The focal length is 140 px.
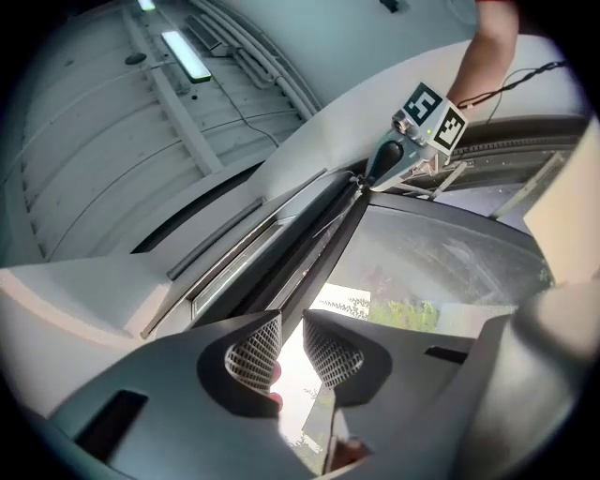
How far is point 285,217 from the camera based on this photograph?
90.7 cm

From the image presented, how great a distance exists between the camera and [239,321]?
8.4 centimetres

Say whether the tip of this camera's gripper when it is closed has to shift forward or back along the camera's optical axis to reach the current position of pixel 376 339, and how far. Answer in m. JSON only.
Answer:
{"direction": "back", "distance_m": 0.051}

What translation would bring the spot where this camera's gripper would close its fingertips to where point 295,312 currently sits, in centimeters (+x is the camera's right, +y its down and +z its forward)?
(-1.4, 7.4, 12.2)

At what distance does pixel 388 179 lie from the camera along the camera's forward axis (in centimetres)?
20.4

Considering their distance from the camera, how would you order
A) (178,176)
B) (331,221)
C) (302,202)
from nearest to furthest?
(331,221) < (302,202) < (178,176)

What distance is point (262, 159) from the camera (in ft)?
3.711

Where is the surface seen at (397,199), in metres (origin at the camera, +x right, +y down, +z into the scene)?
(0.312, -0.127, 0.388)

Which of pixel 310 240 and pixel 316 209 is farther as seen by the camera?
pixel 316 209

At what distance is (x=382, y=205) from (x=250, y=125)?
5.187ft

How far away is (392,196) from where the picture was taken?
0.396 m

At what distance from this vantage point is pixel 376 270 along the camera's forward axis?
0.284 meters

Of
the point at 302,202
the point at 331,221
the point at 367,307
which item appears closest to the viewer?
the point at 367,307

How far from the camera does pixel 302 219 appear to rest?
0.990 ft

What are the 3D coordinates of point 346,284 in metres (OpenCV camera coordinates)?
(0.097, 0.092, 0.276)

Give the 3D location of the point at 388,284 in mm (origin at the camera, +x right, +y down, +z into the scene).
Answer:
(181, 91, 254)

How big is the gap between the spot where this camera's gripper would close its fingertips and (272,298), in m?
0.113

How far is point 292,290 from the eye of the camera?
0.756ft

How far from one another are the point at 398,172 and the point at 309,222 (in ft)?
0.626

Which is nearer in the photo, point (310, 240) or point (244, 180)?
point (310, 240)

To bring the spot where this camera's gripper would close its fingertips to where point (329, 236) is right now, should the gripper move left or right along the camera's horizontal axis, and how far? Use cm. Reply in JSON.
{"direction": "right", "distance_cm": 5.7}

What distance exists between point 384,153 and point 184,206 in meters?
1.062

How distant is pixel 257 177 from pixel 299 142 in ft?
1.377

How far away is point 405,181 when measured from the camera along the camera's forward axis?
1.181ft

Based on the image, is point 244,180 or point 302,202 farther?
point 244,180

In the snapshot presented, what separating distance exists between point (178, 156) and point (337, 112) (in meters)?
1.249

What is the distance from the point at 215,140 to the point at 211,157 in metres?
0.335
